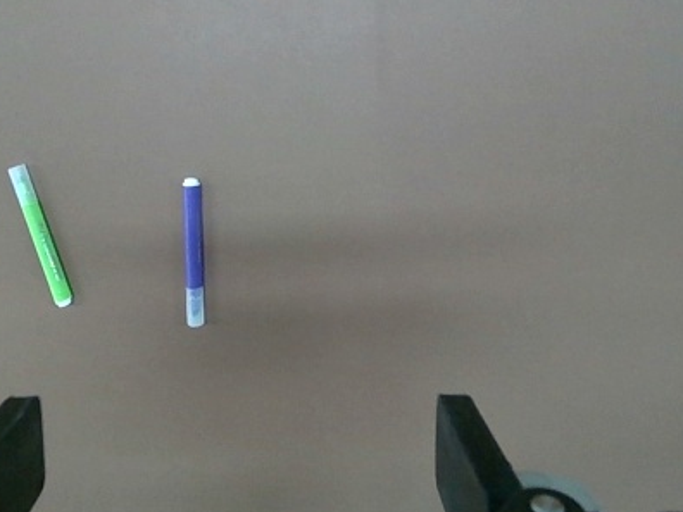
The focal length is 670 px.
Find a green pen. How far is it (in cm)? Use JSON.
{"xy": [42, 238], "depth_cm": 58.8}
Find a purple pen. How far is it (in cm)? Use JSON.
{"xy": [192, 252], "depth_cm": 58.9}
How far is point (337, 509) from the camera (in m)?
0.621
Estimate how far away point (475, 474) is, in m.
0.118
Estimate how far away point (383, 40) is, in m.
0.561
